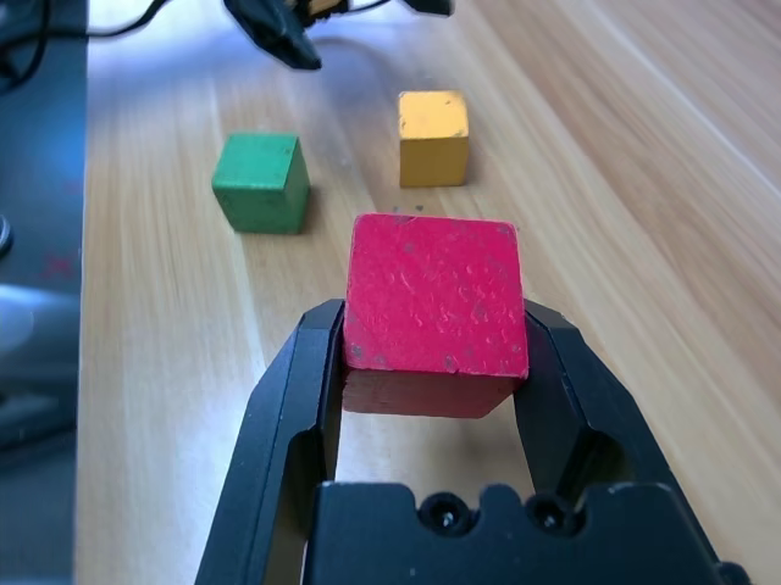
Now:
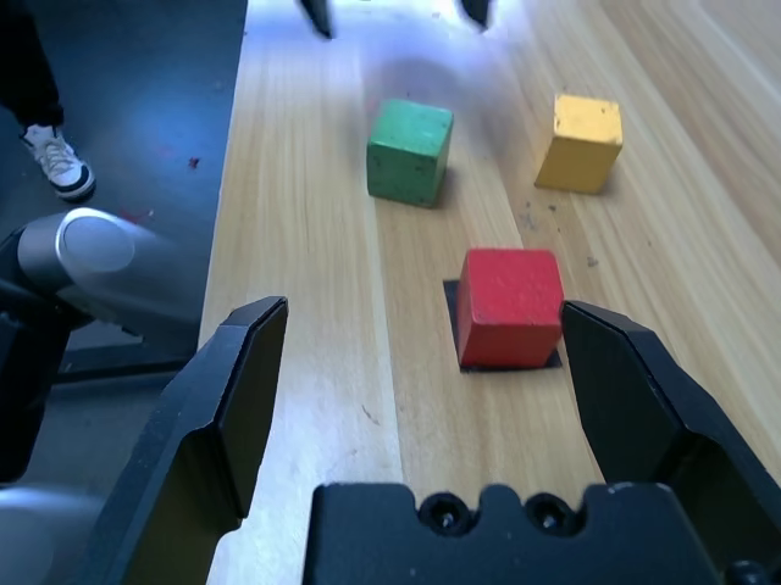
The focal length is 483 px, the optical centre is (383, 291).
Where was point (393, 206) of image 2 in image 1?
[260, 239]
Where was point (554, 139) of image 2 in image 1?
[401, 142]
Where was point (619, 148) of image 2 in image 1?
[466, 139]
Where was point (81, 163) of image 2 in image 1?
out of view
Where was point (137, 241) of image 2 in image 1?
[34, 311]
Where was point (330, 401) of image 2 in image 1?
[216, 460]
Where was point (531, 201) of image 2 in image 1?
[398, 204]
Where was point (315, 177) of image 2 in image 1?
[178, 224]
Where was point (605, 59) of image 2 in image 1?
[461, 35]
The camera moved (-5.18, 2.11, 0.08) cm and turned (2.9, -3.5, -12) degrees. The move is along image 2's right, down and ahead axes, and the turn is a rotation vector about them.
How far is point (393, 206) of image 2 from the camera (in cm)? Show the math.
Match in image 1: (260, 239)
Lens distortion: small
Without the rotation = (260, 239) rotated by (-2.9, 3.5, 12) degrees = (302, 243)
Parallax in x = 302 - 393 = -91 px
Pixels from centre = 302 - 383 = -81 px
Depth = (focal length · move right - pixels from centre · move ahead) / parallax = (483 · (-5.18) - (-81) · 0.08) / (-91) = (-2501.94 - (-6.48)) / (-91) = -2495.46 / (-91) = 27.4 cm
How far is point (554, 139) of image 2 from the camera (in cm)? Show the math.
Match in image 1: (401, 142)
Lens distortion: small
Without the rotation = (401, 142) rotated by (-2.9, 3.5, 12) degrees = (458, 177)
Parallax in x = 458 - 554 = -96 px
Pixels from centre = 458 - 383 = 75 px
Depth = (focal length · move right - pixels from centre · move ahead) / parallax = (483 · (-5.18) - 75 · 0.08) / (-96) = (-2501.94 - 6) / (-96) = -2507.94 / (-96) = 26.1 cm
